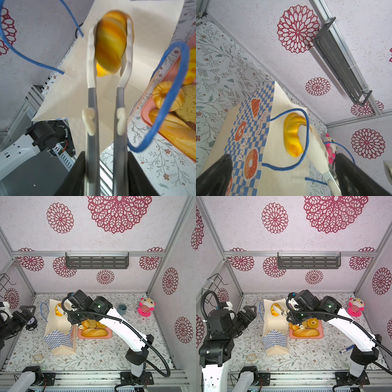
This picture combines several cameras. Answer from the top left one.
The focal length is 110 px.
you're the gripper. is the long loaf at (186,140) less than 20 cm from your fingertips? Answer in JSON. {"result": false}
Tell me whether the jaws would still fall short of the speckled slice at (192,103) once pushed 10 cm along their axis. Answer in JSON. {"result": true}
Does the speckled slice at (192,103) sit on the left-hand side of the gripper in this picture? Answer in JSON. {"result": false}
